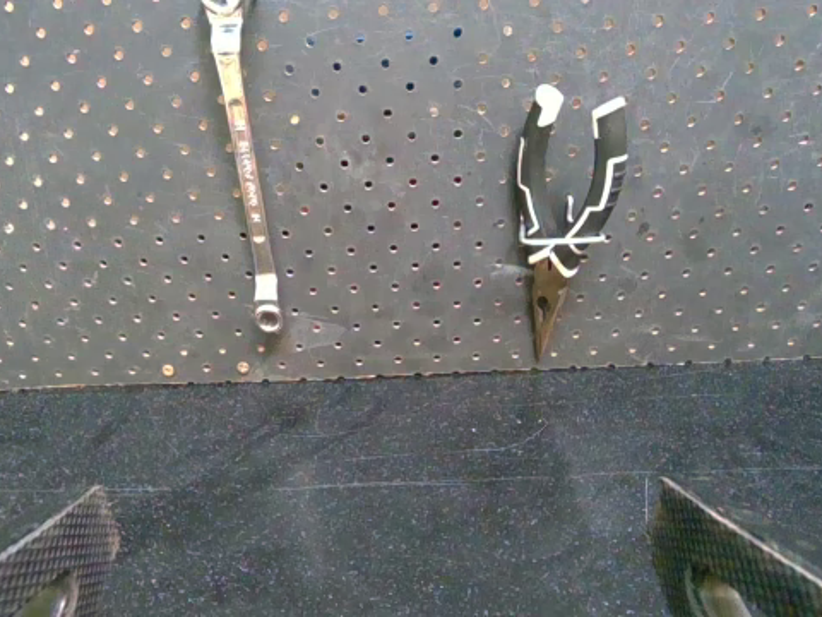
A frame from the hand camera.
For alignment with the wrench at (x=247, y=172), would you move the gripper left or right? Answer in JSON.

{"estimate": "left"}

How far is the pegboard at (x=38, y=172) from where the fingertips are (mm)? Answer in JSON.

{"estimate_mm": 320}

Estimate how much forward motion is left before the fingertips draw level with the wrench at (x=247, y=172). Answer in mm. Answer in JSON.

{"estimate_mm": 235}

